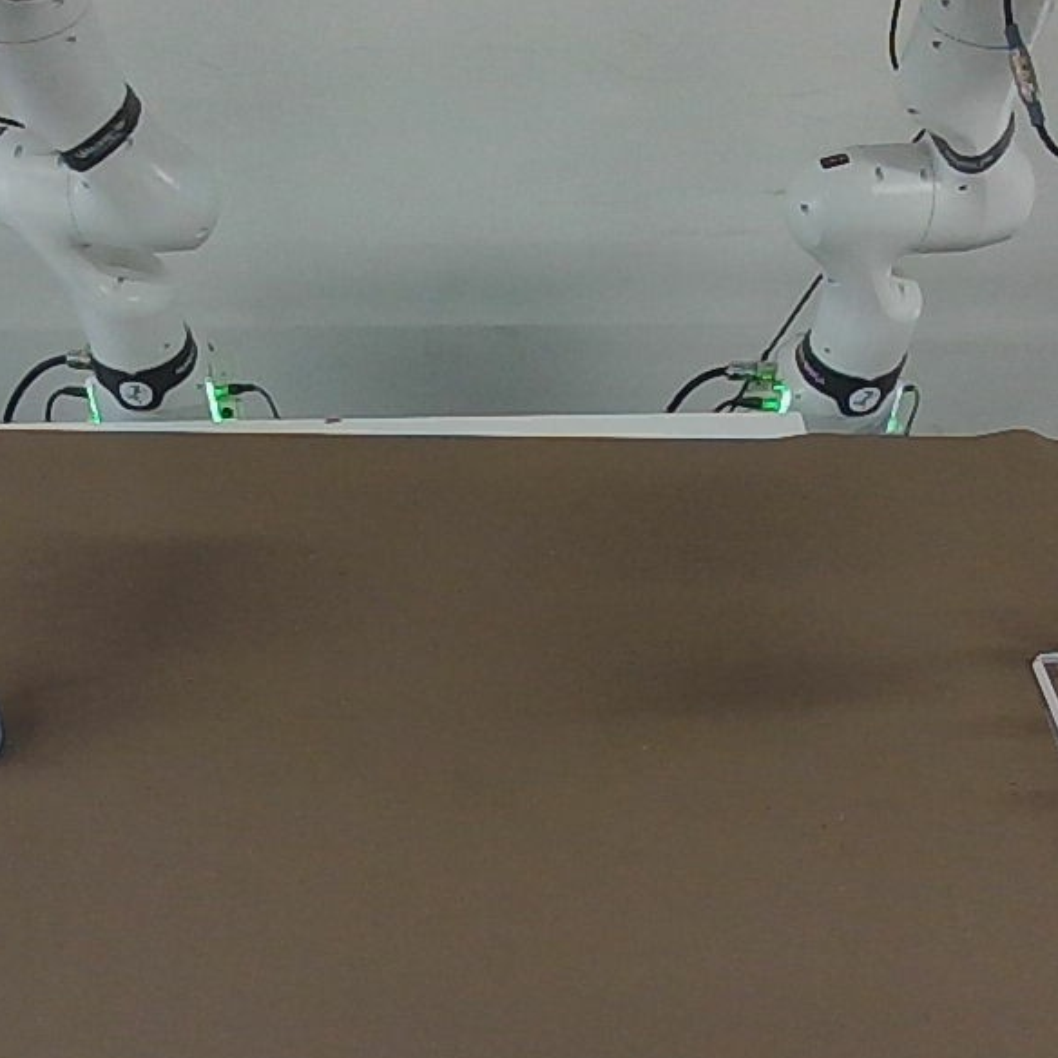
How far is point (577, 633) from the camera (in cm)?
108.9
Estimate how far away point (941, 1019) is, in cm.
87.3
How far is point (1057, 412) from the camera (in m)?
2.099
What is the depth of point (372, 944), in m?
0.901
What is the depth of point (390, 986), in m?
0.884
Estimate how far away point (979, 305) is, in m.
1.882
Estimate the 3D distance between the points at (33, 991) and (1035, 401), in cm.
195.1
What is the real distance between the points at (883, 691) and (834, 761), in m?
0.092
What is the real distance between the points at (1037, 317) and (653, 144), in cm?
77.5
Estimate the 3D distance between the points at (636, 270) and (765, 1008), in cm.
130.3
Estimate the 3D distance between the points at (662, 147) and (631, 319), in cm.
31.2
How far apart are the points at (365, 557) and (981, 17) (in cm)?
72.8
